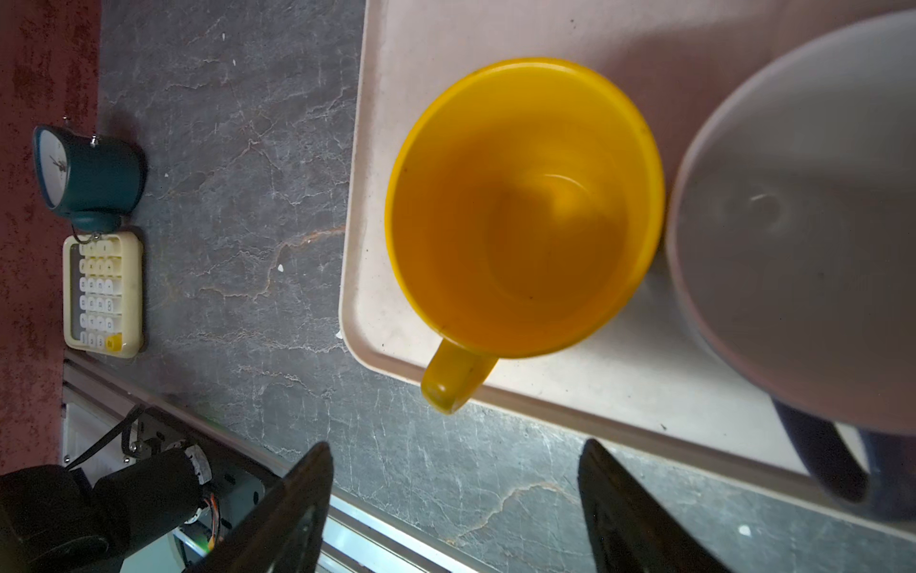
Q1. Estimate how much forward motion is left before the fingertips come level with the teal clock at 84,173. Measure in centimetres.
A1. 25.5

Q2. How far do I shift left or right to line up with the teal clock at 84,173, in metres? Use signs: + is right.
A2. -0.359

